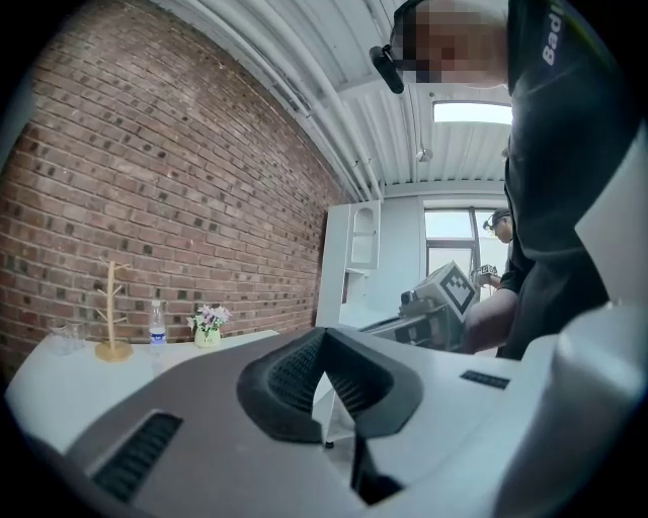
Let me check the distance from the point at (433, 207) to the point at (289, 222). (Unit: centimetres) Approx. 266cm.
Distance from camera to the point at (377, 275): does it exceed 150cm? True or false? True.
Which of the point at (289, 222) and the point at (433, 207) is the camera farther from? The point at (433, 207).
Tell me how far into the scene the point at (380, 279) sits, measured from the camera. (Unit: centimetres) Approx. 234cm.
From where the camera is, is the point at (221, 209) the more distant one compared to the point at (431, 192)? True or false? False.
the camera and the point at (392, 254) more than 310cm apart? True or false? False.
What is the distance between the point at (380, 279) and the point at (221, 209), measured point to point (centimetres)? Approx. 227cm.
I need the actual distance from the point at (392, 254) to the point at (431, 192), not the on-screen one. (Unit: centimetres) Approx. 129cm.
